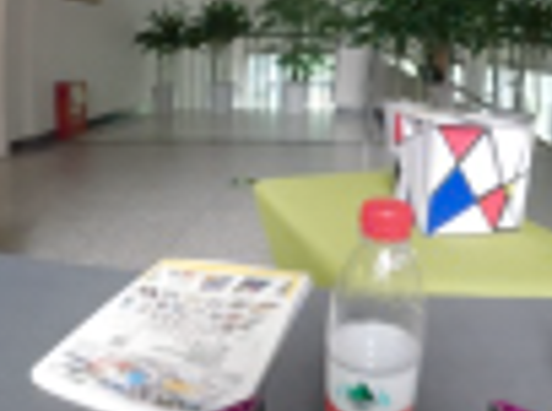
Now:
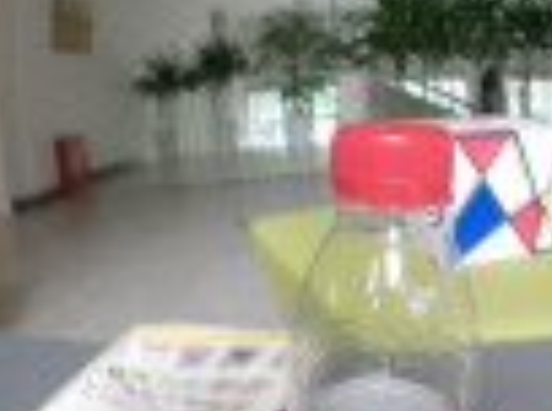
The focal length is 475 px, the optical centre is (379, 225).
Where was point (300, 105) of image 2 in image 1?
[297, 71]
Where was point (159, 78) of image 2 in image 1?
[163, 33]
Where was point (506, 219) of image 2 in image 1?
[474, 200]
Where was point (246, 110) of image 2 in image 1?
[244, 72]
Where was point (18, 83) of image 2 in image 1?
[27, 27]
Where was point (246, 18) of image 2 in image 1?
out of view
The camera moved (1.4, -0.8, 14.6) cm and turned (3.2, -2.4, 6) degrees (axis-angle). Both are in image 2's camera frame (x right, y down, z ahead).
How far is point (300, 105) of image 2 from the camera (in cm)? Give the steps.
Same point in image 1: (297, 71)
Lens distortion: too large to triangulate
Depth by eye: about 585.1 cm
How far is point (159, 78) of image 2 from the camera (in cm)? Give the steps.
Same point in image 1: (163, 33)
Lens distortion: too large to triangulate
Depth by eye: about 546.3 cm
